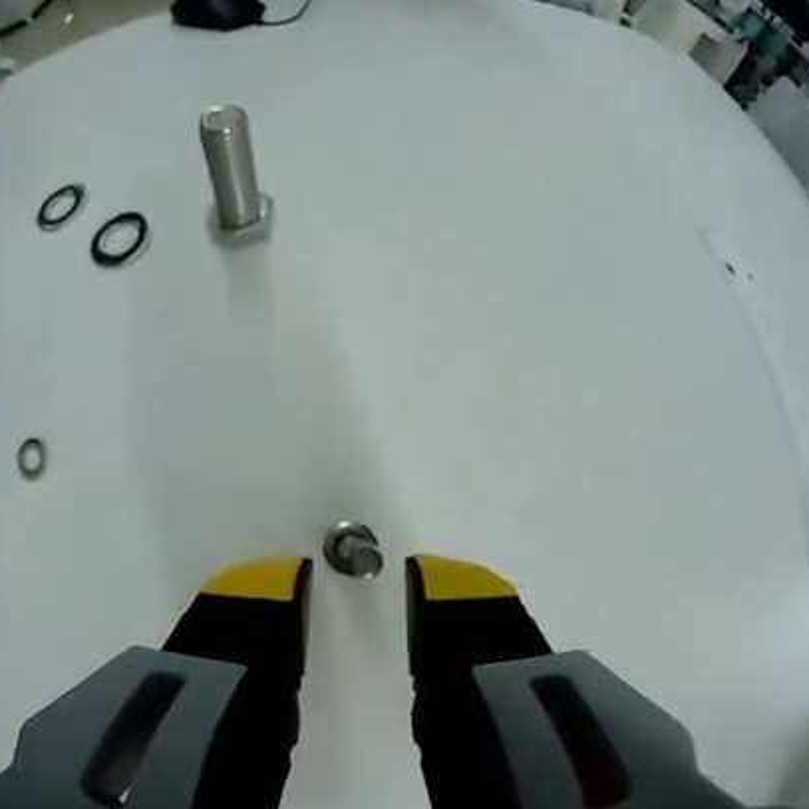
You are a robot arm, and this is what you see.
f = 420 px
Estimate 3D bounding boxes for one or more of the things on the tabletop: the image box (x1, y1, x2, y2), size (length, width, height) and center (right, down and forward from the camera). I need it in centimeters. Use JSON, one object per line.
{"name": "large silver bolt", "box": [201, 105, 272, 244], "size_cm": [2.6, 2.0, 6.8], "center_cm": [-7.0, -9.3, 15.0]}

